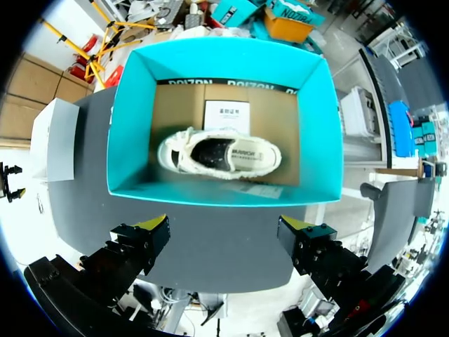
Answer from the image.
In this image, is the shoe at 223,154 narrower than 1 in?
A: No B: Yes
A: No
